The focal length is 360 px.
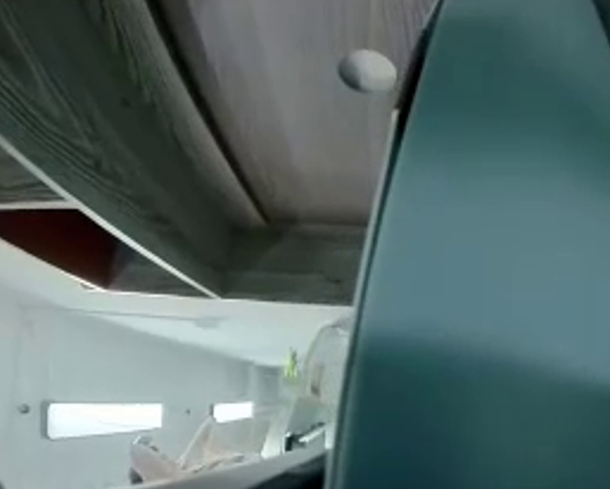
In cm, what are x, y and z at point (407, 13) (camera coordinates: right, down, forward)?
(5.8, -16.8, 23.5)

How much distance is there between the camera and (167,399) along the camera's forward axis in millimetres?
3194

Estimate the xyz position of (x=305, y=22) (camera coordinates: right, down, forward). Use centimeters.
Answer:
(-1.2, -16.6, 26.7)

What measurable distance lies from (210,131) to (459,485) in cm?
40.4

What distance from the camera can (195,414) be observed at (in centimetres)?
340.2

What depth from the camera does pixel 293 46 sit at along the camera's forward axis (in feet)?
0.96

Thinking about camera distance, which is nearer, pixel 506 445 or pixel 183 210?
pixel 506 445

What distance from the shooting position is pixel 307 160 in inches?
17.32

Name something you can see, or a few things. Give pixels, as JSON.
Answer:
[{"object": "box", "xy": [520, 383]}]

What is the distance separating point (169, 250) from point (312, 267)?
0.22 metres

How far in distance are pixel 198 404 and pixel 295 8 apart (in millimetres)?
3707

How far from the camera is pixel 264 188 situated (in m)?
0.52

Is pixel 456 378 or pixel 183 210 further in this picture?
pixel 183 210

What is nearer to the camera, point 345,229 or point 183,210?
point 183,210

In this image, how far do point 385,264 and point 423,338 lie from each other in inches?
0.73

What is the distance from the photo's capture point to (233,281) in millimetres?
596

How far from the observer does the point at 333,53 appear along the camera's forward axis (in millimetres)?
289

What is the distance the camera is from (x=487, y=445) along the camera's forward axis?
0.175ft
